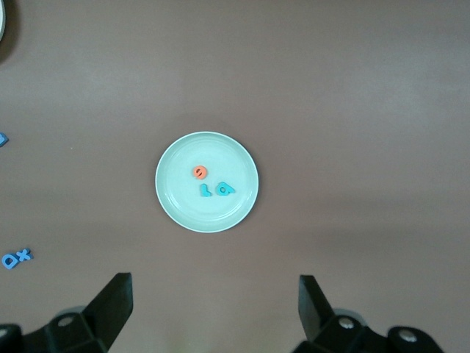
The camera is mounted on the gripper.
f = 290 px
Please report the distance between the lens and the round mint-green plate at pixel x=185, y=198. Use millimetres. Format: JSON

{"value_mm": 569}

What's the sideways correction so the jaws line up with the round mint-green plate (millimetres)? Format: JSON Count left as positive.

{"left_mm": 88}

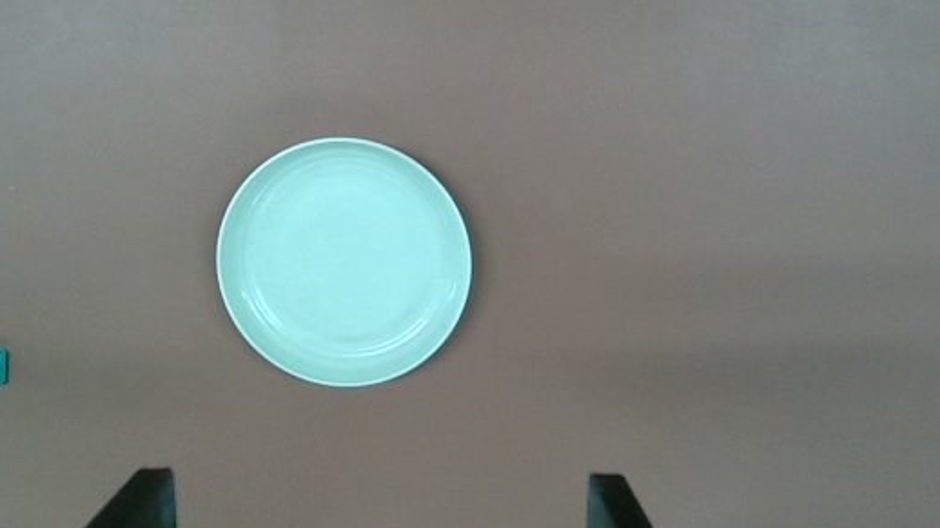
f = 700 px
Please report the distance between the lens and the round mint-green plate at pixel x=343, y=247. Use millimetres. Format: JSON

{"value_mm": 561}

What's the sideways correction so the jaws line up with the round mint-green plate (millimetres)? Format: JSON Use signs: + is left.

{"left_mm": 58}

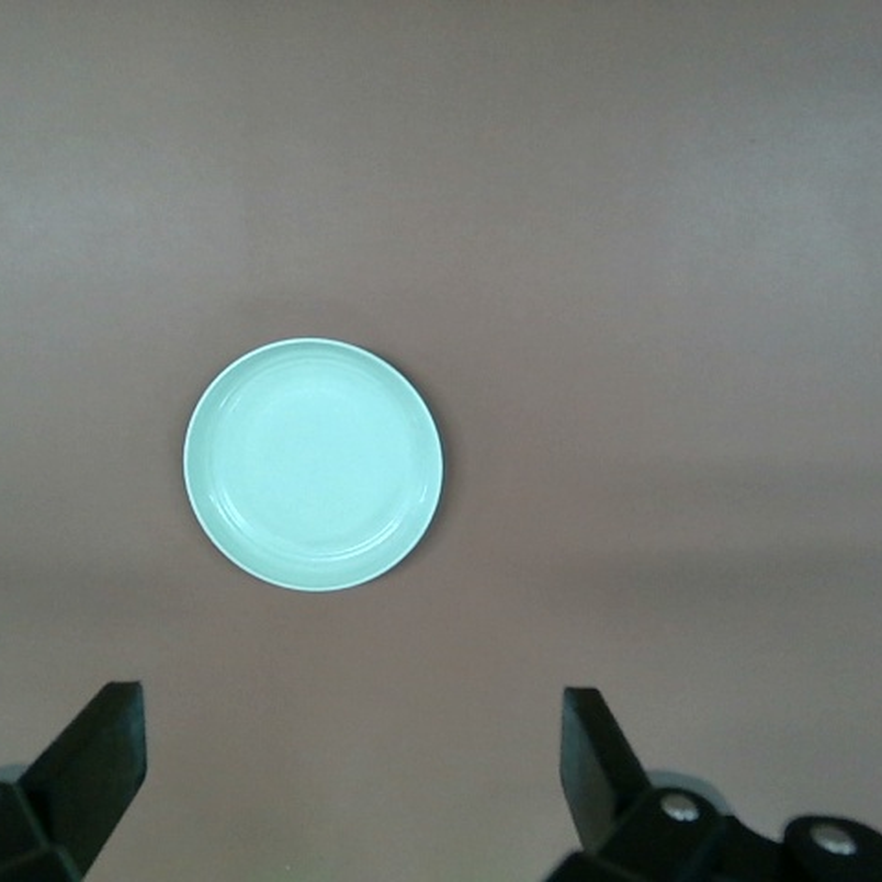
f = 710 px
Please report the distance between the lens and the round mint-green plate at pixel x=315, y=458. Use millimetres. Format: JSON

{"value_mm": 560}

What's the sideways correction so the jaws line up with the round mint-green plate (millimetres)? Format: JSON Use signs: + is left.

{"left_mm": 58}

